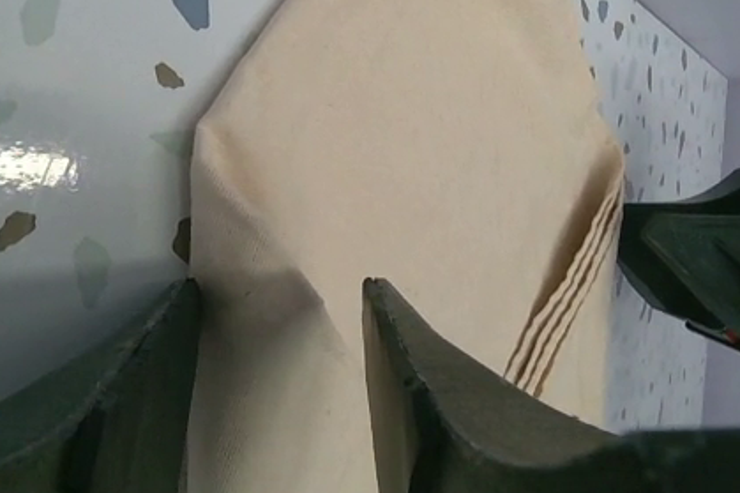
From the end effector fingertips to the cloth at pixel x=405, y=133 it is 8.6 cm.
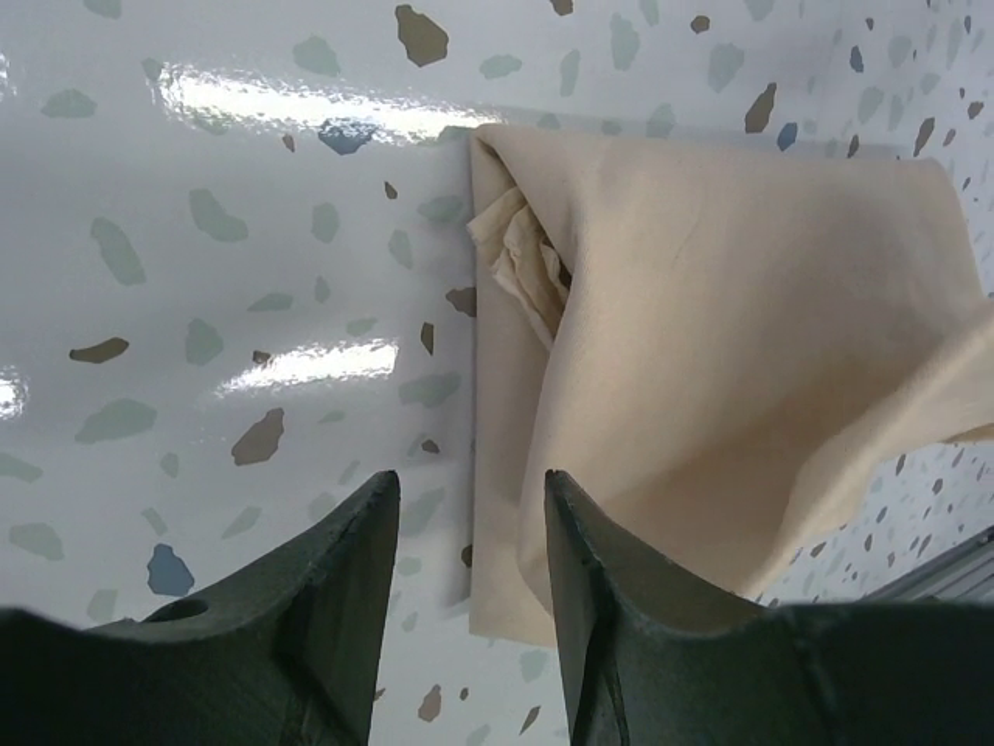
From the end effector fingertips to the cloth at pixel x=771, y=322 it is 12.7 cm.
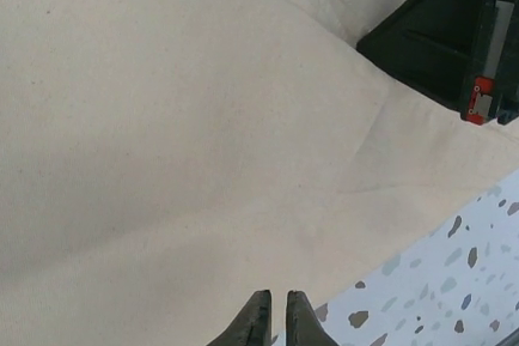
From the end effector fingertips to the cloth at pixel x=159, y=138 it is 11.0 cm.
